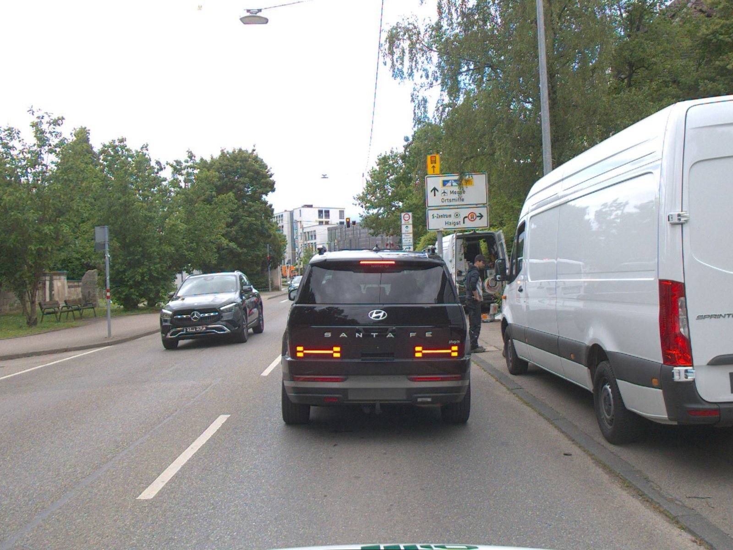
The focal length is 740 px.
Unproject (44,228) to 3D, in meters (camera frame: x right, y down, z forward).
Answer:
(-9.67, -1.35, 22.43)

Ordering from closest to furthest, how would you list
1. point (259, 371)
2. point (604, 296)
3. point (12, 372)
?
point (604, 296)
point (259, 371)
point (12, 372)

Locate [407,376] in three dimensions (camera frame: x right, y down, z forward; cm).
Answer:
(37, 87, 662)

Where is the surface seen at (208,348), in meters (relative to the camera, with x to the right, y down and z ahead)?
(-3.47, 1.53, 16.36)

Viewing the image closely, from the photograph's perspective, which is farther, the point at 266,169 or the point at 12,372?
the point at 266,169

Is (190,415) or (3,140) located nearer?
(190,415)

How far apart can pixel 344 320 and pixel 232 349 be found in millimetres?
9148

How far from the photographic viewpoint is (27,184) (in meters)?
24.1

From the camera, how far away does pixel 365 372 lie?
21.9 ft

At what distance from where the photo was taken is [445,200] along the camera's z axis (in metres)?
24.1

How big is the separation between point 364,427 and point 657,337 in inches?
106

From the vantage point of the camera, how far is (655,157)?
5520mm

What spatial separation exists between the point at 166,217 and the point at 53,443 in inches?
1094

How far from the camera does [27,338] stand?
2073cm

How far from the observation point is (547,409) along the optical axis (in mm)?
8045

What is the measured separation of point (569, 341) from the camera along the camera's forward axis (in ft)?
25.3

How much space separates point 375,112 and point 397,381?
1754 centimetres

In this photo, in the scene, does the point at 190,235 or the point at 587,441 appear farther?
the point at 190,235

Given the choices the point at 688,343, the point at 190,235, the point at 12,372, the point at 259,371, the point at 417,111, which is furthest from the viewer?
the point at 190,235

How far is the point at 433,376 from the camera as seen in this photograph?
6697 mm

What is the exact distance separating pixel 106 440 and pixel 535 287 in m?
5.12

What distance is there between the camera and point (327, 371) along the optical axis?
6.64m

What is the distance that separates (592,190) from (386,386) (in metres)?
2.62
